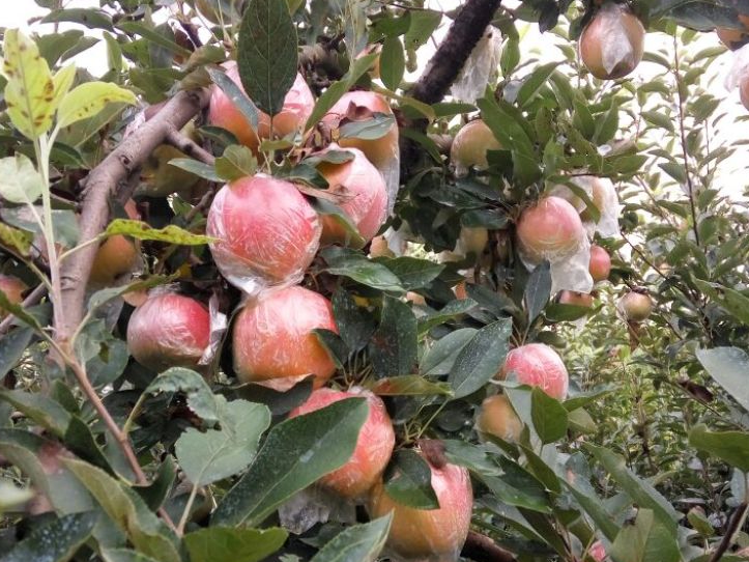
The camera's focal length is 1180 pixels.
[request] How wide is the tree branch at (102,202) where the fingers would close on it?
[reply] approximately 0.033 meters
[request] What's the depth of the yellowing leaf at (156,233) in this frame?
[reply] approximately 0.683 meters
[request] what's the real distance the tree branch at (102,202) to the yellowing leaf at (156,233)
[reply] approximately 0.199 meters
